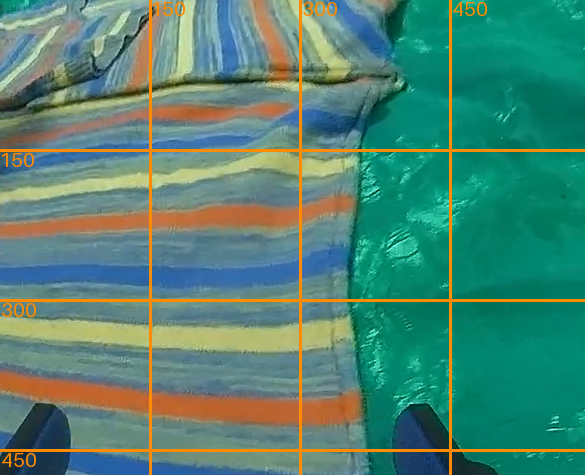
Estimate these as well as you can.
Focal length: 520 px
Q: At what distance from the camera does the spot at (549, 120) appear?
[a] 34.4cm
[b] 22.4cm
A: [b]
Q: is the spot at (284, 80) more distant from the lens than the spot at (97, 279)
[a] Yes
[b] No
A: [a]
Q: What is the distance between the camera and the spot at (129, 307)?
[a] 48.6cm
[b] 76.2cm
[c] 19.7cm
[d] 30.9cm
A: [c]
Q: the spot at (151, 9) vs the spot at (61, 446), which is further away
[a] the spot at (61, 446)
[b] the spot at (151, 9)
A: [b]
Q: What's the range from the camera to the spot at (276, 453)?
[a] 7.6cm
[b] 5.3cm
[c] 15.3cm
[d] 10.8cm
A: [c]
